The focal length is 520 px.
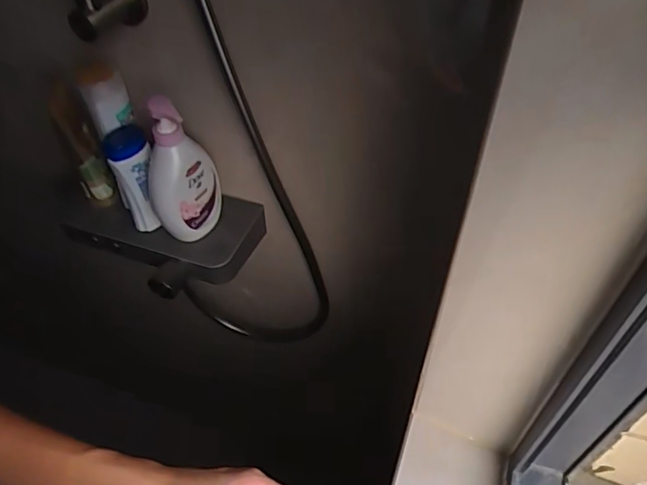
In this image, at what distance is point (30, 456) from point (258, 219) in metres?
0.451

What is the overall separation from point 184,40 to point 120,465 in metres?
0.460

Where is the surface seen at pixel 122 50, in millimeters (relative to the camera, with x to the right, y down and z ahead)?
(-269, -257, 691)

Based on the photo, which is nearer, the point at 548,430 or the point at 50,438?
the point at 548,430

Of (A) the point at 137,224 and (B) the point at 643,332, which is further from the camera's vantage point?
(A) the point at 137,224

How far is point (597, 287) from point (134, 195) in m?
0.590

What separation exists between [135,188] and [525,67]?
57.8 cm

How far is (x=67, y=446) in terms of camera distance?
1.509 ft

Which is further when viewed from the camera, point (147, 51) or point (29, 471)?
point (147, 51)

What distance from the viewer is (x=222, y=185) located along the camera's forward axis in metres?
0.786

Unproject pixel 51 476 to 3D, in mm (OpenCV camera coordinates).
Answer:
(-240, 206, 455)

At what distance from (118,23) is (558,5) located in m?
0.555

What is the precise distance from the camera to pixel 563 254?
0.304 metres

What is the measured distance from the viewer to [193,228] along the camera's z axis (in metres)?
0.721

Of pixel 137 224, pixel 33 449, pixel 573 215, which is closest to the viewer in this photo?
pixel 573 215

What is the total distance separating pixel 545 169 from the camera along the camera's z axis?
270mm

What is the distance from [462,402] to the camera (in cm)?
46.1

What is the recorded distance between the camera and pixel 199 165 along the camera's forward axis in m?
0.676

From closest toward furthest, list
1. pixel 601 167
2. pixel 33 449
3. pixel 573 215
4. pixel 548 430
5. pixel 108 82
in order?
pixel 601 167, pixel 573 215, pixel 548 430, pixel 33 449, pixel 108 82

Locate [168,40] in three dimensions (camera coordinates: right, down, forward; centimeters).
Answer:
(-18.9, -24.7, 62.7)

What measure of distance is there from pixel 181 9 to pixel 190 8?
0.017m

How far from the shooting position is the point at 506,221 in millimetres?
308

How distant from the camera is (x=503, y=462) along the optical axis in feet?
1.598
